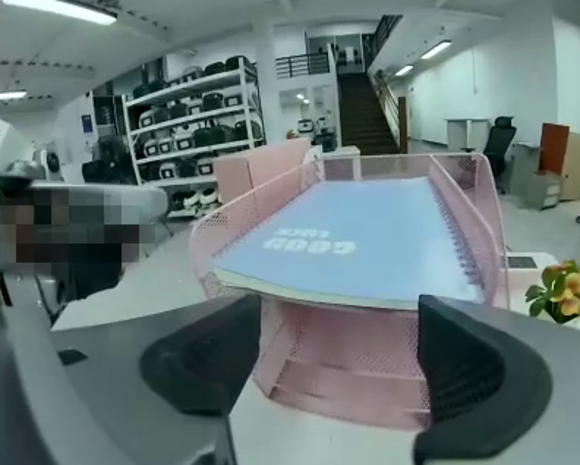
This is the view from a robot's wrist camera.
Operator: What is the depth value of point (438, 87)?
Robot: Roughly 360.7cm
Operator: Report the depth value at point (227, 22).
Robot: Roughly 227.2cm
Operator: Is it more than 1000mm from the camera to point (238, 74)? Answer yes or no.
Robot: Yes
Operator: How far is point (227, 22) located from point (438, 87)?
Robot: Roughly 460.9cm
